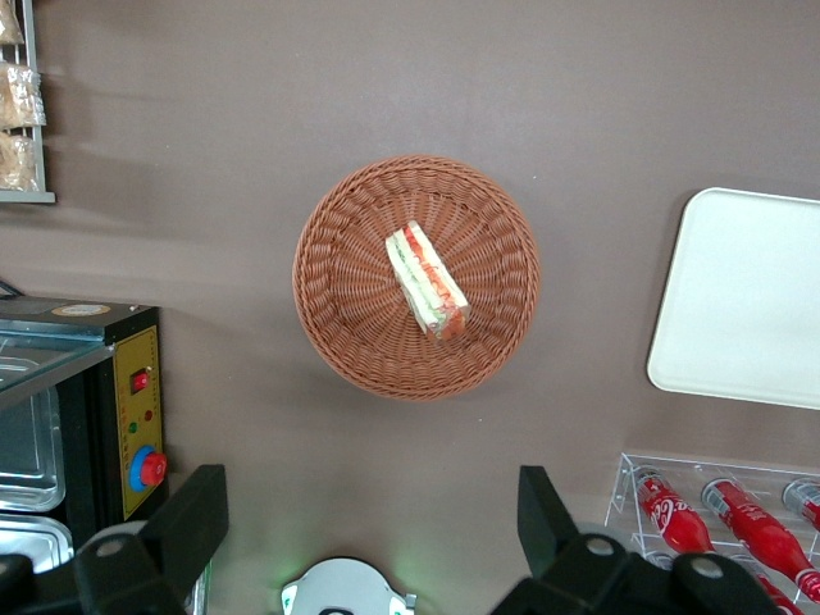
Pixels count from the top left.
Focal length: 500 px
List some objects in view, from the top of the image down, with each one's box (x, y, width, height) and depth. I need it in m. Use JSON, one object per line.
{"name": "gray metal rack", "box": [0, 0, 55, 204], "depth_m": 0.590}
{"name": "brown wicker basket", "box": [293, 155, 246, 245], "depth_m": 0.642}
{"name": "white tray", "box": [647, 188, 173, 221], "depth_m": 0.642}
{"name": "wrapped sandwich", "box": [386, 220, 84, 120], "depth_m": 0.521}
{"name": "black toaster oven", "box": [0, 295, 168, 275], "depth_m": 0.564}
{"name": "clear plastic bin", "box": [605, 454, 215, 161], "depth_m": 0.697}
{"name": "red bottle", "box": [634, 466, 81, 88], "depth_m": 0.585}
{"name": "red bottle", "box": [702, 479, 118, 123], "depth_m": 0.586}
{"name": "metal tray", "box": [0, 515, 73, 58], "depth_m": 0.607}

